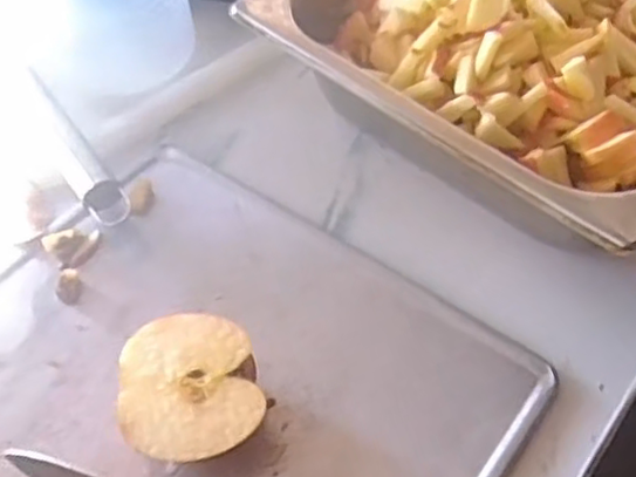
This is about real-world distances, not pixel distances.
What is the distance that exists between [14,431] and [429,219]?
27.6cm

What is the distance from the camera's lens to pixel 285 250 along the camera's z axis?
536 millimetres

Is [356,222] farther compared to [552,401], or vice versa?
[356,222]

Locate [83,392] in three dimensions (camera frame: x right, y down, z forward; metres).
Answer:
(-0.128, 0.087, 0.488)

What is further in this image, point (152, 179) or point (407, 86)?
point (152, 179)

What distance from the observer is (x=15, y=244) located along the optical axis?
0.55m

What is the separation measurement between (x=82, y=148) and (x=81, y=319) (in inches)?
5.28

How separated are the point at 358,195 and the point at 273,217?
0.06m

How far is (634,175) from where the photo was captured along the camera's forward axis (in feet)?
1.52

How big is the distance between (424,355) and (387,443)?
0.06 m

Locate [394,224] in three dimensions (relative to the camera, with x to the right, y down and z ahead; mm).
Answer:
(56, -10, 548)

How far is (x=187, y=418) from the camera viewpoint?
0.43 metres

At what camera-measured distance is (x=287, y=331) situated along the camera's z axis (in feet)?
1.65

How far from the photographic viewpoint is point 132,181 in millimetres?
569

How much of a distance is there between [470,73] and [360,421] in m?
0.23

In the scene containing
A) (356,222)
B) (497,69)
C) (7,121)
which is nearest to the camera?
(497,69)

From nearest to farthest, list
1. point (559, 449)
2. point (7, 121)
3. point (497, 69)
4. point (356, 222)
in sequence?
point (559, 449) → point (497, 69) → point (356, 222) → point (7, 121)

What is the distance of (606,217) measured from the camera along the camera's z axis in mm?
421

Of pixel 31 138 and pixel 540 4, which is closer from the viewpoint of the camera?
pixel 540 4

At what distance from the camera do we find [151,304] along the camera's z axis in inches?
20.57

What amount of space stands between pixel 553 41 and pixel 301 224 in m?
0.21

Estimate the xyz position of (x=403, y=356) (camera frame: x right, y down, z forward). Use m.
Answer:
(0.054, 0.072, 0.478)

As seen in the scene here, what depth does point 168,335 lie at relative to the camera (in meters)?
0.46
